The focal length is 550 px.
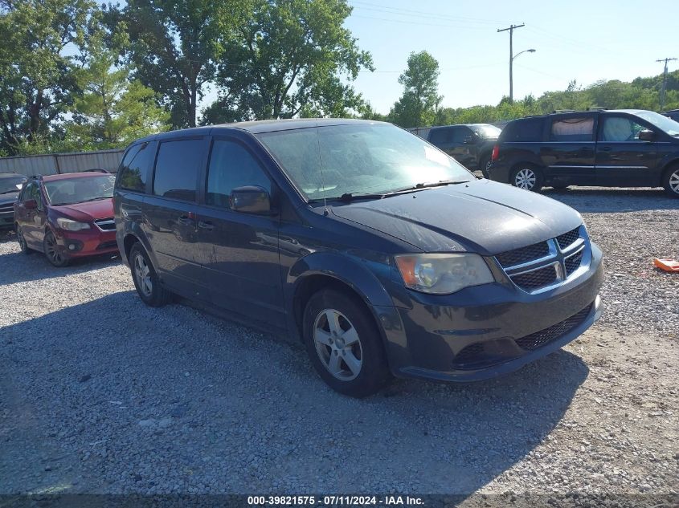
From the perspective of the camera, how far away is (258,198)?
398 cm

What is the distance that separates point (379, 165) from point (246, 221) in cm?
117

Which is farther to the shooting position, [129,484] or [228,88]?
[228,88]

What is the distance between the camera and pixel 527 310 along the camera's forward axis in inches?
129

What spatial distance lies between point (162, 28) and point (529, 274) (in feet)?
133

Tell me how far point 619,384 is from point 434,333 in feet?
4.74

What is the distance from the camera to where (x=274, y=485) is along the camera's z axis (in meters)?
2.96

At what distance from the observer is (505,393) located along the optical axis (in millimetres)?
3697

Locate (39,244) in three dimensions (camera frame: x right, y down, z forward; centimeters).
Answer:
(-547, -18, 1009)

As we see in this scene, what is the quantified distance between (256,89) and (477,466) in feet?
138

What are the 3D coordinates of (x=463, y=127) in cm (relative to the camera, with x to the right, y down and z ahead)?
(399, -409, 1783)

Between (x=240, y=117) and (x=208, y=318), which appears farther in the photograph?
(x=240, y=117)

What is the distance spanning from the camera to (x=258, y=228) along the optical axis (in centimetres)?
425

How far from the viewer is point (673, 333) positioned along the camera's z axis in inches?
173

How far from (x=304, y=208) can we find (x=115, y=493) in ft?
6.91

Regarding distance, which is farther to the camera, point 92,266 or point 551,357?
point 92,266

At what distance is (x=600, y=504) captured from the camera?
260cm

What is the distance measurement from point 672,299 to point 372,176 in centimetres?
313

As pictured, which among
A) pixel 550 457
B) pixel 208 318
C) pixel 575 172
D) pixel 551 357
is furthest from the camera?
pixel 575 172

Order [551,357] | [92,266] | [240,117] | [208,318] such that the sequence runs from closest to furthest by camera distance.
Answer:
[551,357] → [208,318] → [92,266] → [240,117]

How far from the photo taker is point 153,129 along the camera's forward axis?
30.0 m

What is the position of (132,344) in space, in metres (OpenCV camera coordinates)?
(-1.98, 0.87, 5.30)

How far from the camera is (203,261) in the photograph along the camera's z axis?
196 inches
